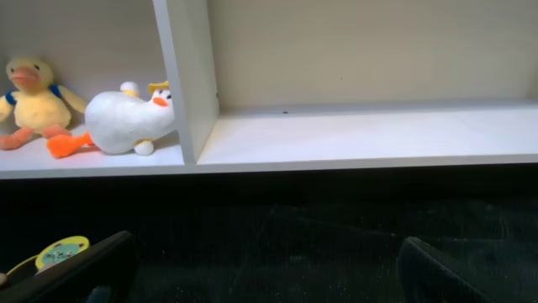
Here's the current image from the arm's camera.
Q1. Assuming the lens faces south, is the white plush goose west or east of the yellow plush duck?
A1. west

Q2. To crop this photo so the yellow plush duck stays in but the white plush goose is cut off, which side should I trim from, right or left?
A2. right

